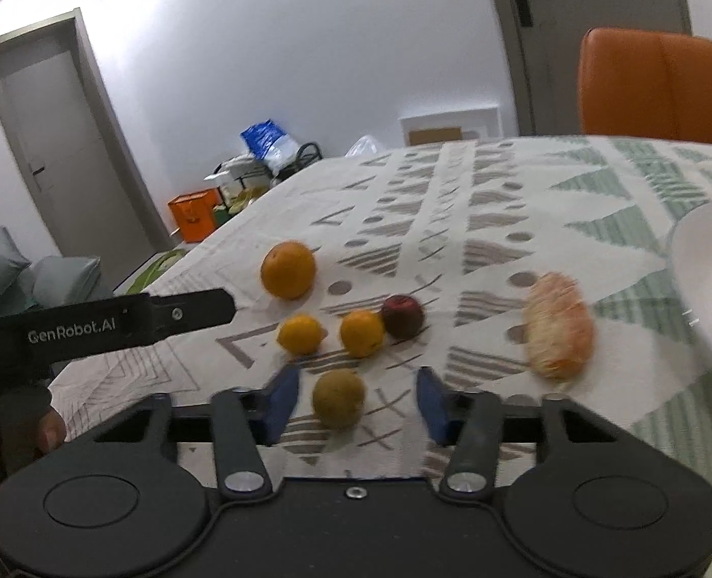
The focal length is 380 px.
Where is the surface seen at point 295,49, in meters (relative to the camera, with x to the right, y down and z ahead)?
(-0.300, -1.184, 1.596)

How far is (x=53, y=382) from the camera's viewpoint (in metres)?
0.269

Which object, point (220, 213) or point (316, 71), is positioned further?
point (220, 213)

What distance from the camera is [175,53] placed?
1.796m

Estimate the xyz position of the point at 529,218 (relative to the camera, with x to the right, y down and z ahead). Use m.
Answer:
(0.135, -0.055, 0.271)

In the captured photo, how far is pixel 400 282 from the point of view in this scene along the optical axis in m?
0.256

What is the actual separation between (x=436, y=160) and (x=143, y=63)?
8.194ft

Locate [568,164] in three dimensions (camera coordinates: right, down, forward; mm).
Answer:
(221, -129, 336)

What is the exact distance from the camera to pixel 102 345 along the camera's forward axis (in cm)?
12.1

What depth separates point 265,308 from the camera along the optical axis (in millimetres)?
275

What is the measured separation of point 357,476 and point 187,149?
2.573 m

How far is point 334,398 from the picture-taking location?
0.165 m

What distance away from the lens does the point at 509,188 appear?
32.0cm

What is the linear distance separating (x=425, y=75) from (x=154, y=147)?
1.967 metres

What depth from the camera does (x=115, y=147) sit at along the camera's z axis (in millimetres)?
2091

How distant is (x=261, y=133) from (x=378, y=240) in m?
1.759

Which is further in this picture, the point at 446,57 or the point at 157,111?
the point at 157,111

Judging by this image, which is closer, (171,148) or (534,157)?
(534,157)

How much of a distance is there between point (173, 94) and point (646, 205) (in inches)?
99.87

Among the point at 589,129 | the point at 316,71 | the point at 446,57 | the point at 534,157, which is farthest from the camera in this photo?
the point at 316,71

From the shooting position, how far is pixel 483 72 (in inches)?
53.61

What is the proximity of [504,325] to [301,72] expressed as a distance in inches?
73.63

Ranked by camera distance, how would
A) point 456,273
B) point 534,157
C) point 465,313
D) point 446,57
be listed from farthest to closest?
point 446,57 > point 534,157 > point 456,273 > point 465,313
